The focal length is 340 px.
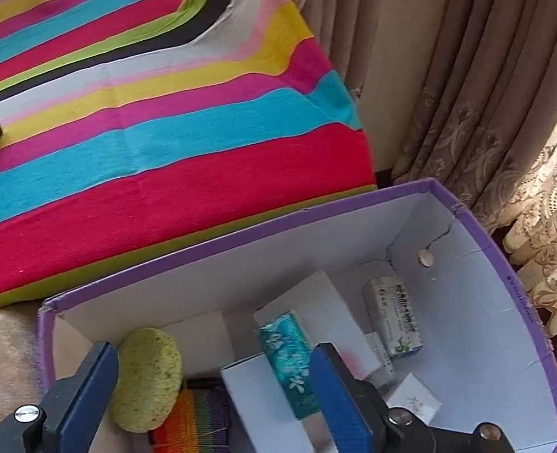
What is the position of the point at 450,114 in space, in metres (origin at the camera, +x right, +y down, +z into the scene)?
(0.455, -0.291, 0.765)

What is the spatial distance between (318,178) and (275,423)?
0.174 meters

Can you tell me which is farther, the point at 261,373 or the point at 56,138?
the point at 56,138

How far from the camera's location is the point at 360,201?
9.19 inches

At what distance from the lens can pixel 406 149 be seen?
95.5cm

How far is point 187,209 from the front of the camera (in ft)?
0.713

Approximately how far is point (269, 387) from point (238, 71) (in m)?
0.301

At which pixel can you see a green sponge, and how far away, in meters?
[146,385], 0.190 meters

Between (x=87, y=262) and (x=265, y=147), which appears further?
(x=265, y=147)

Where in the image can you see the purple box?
(547, 371)

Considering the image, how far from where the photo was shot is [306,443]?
0.635 ft

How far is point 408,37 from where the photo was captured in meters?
0.650

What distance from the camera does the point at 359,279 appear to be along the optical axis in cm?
32.1

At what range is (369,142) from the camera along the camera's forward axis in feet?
2.952

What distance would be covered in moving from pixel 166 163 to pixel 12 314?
0.156 m

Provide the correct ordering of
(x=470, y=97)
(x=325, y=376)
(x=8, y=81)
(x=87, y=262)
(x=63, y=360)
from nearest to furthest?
1. (x=325, y=376)
2. (x=63, y=360)
3. (x=87, y=262)
4. (x=8, y=81)
5. (x=470, y=97)

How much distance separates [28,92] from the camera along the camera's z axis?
1.018 feet

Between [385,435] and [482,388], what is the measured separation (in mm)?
249

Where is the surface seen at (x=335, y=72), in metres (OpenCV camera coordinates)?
(0.062, -0.151, 0.310)
